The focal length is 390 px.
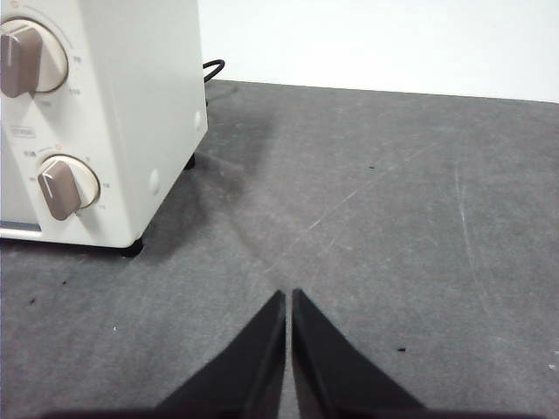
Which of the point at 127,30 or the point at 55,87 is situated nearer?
the point at 55,87

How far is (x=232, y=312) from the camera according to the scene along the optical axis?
265 mm

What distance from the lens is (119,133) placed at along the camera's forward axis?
0.234m

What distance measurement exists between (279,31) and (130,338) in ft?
1.798

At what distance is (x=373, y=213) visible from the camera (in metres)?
0.370

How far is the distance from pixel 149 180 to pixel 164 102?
0.062 metres

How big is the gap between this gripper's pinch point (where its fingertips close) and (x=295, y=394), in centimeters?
11.8

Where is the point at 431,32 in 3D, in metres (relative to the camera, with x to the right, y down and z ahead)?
(0.229, -0.277, 0.624)

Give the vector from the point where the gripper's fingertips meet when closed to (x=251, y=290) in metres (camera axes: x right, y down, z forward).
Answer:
(-0.026, 0.029, 0.159)

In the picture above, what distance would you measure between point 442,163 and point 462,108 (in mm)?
218

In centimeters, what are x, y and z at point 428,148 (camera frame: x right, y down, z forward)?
(17.8, -7.5, 49.6)

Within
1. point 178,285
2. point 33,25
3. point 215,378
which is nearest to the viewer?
point 215,378

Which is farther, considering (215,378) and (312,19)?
(312,19)

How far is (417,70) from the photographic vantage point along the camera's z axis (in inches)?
25.94

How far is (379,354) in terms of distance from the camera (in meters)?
0.243

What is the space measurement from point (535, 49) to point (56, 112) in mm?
689

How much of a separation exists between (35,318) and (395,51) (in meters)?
0.612

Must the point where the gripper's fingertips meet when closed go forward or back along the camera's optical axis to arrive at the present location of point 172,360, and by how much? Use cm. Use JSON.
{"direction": "forward", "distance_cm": 11.0}

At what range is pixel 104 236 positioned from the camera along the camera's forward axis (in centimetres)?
26.7

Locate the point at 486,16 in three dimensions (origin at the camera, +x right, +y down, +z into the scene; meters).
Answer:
(0.305, -0.294, 0.603)

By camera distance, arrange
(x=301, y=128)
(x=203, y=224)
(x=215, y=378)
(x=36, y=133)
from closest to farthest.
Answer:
1. (x=215, y=378)
2. (x=36, y=133)
3. (x=203, y=224)
4. (x=301, y=128)

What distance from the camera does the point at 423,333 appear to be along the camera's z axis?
25.9 centimetres

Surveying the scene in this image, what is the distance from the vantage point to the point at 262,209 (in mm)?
368

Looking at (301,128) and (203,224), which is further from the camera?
(301,128)

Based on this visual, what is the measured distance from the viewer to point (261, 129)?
521mm

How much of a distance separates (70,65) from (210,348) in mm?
176

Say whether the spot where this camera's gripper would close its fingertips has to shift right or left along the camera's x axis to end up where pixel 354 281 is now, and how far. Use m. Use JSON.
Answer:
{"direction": "right", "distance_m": 0.050}
